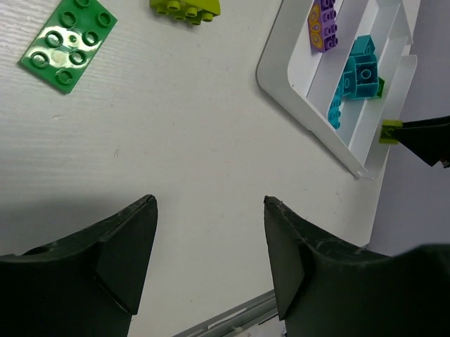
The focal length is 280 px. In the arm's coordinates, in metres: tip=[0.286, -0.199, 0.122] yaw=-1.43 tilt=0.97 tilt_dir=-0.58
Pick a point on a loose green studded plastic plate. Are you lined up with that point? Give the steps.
Loose green studded plastic plate: at (67, 38)
Spot straight below the gripper: (122, 170)
Gap right in the picture ≈ -0.034 m
Gap up in the picture ≈ 0.094 m
Picture right, in the arm's axes = (cos(yaw), sin(yaw)) = (cos(-1.43), sin(-1.43)) = (0.140, -0.990)
Picture up, in the arm's axes = (-sin(yaw), cos(yaw)) = (0.990, 0.140)
Move = gap right × picture right + gap up × picture up = -0.034 × (0.140, -0.990) + 0.094 × (0.990, 0.140) = (0.088, 0.047) m
Target = tip + move = (0.286, -0.199) + (0.088, 0.047) = (0.374, -0.152) m
Distance to move = √(0.088² + 0.047²) = 0.100 m
Lined up (within 0.02 m)? 0.100 ≥ 0.02, so no
